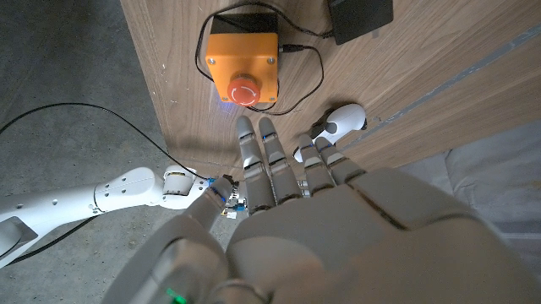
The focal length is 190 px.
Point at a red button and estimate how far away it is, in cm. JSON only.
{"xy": [243, 89], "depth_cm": 21.6}
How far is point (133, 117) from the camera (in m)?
0.868
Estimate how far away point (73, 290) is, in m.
0.641
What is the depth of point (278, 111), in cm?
38.8
